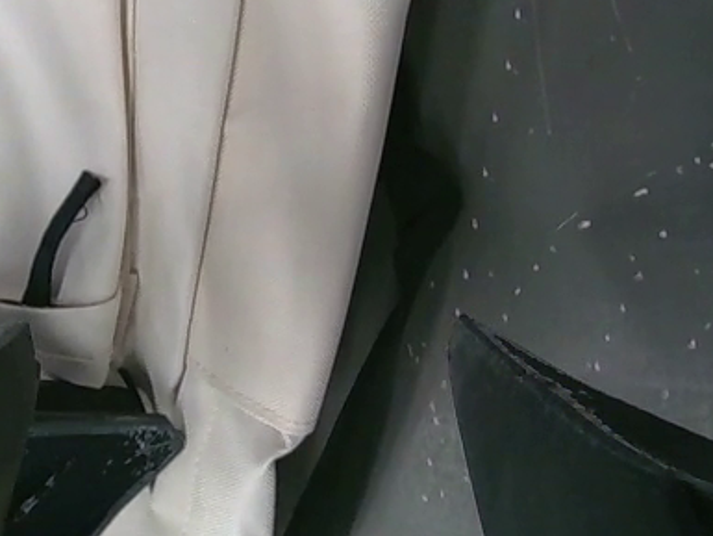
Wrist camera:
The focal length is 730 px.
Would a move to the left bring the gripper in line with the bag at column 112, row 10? Yes
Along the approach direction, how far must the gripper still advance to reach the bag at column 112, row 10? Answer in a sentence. For the fingertips to be even with the bag at column 112, row 10, the arm must advance 10.2 cm.
